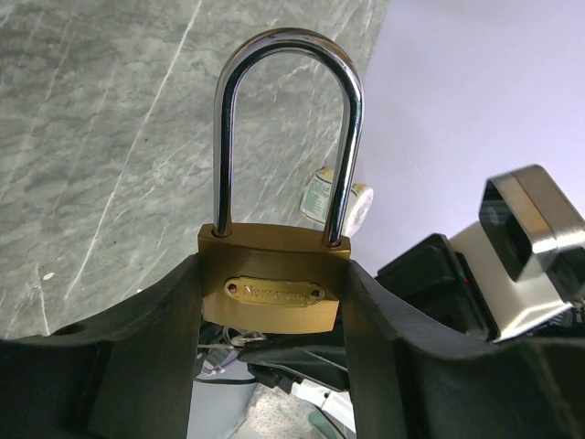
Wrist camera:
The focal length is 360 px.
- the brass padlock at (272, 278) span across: 4.6 cm
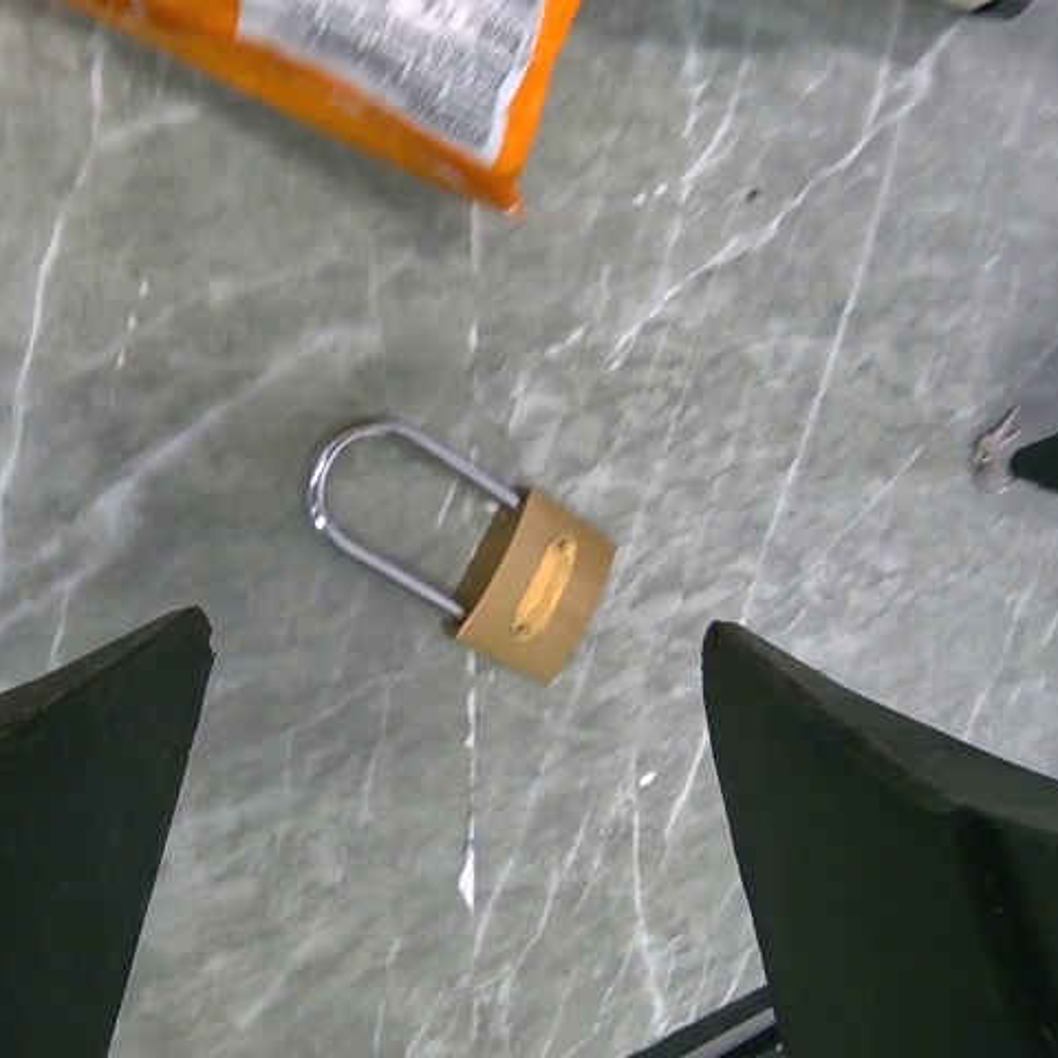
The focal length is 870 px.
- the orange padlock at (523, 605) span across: 4.6 cm
